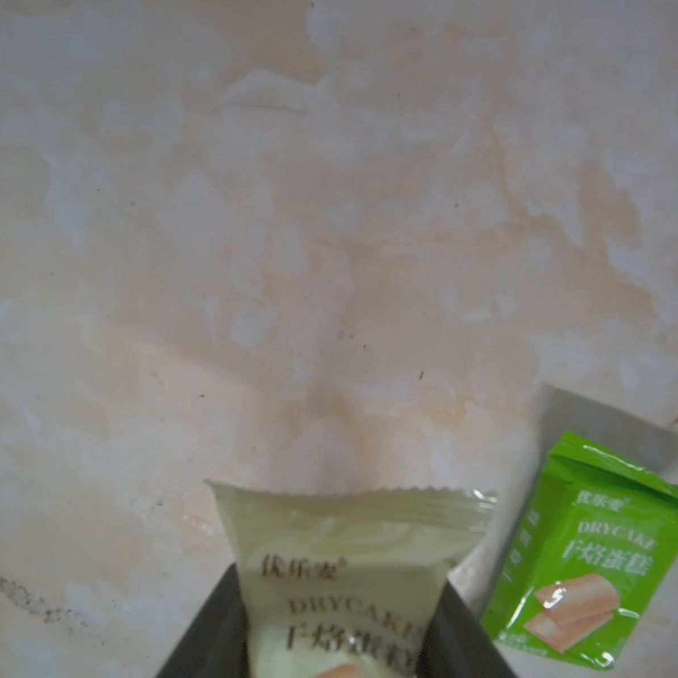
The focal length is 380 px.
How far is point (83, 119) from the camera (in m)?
0.114
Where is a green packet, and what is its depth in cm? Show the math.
Position in the image: (604, 528)
Opposite edges: (517, 530), (656, 588)
Size in pixels = √((656 − 517)² + (588 − 530)²) = 151 px
Real size ≈ 4.8 cm
Depth = focal length × real size / size in pixels = 380 × 4.8 / 151 = 12.1 cm
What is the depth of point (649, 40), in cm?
10.1
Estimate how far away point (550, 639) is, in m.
0.134
